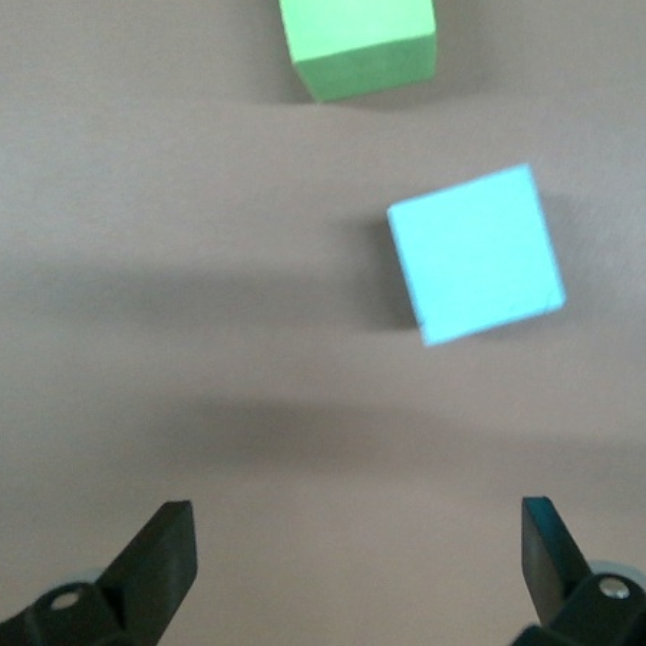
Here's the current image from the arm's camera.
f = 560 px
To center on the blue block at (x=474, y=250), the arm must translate right.
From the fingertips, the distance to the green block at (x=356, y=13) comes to 177 mm.
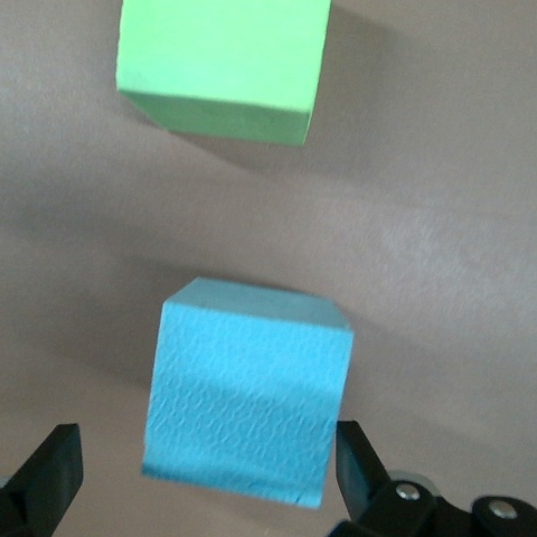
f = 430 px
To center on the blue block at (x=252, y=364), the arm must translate right.
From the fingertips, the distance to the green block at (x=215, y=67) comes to 124 mm.
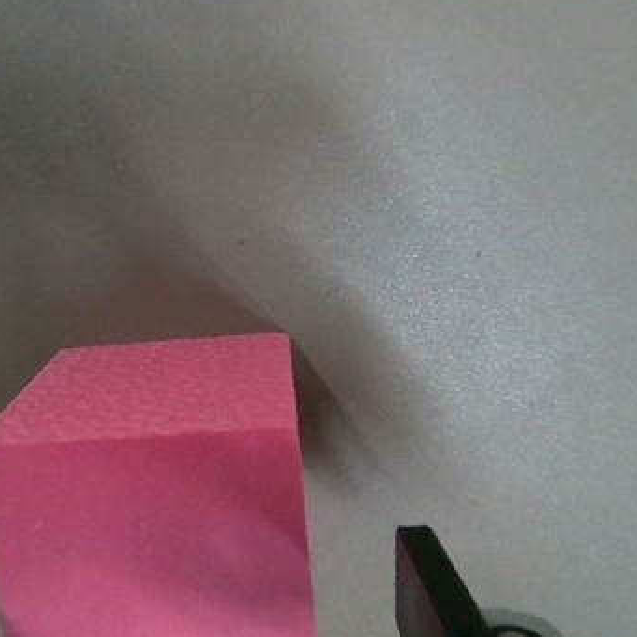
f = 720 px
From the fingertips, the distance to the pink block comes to 50 mm.
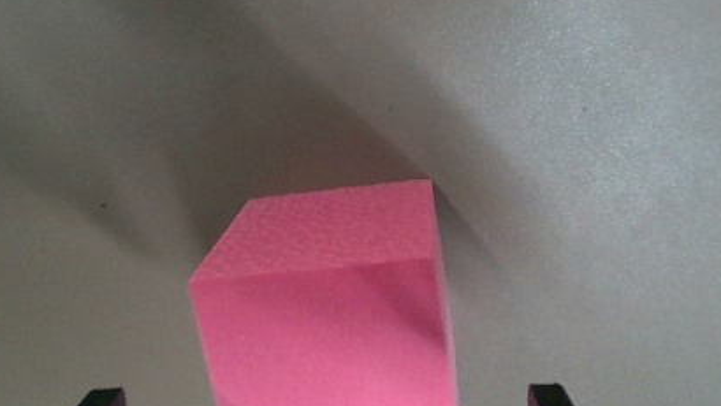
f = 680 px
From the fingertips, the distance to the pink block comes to 29 mm.
